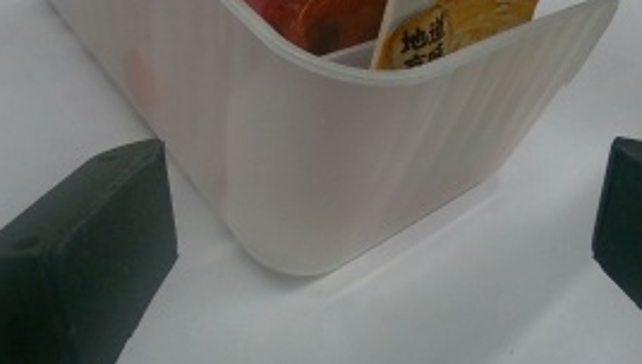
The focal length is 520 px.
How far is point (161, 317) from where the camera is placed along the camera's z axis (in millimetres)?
159

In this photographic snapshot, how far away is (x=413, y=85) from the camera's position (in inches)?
4.39

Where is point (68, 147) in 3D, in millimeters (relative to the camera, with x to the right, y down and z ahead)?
(-94, -13, 200)

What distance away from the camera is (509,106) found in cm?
16.5

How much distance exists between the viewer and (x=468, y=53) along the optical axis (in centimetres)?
12.1

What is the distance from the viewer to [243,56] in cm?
11.8

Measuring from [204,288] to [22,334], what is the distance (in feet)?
0.33

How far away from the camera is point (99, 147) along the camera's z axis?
0.20 meters

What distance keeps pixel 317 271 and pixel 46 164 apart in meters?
0.11

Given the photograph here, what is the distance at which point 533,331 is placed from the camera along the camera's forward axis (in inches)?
6.98

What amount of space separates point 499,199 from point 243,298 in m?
0.12

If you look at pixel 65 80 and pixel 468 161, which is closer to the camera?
pixel 468 161

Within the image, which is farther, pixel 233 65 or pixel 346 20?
pixel 346 20

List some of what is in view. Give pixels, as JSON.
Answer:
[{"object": "clear plastic bin", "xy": [324, 156]}]

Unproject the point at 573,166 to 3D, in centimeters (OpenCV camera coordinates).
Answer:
(12.4, -0.8, 24.7)

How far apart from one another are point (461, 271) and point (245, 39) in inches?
4.75

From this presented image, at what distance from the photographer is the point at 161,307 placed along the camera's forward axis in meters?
0.16

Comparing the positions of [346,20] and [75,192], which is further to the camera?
[346,20]
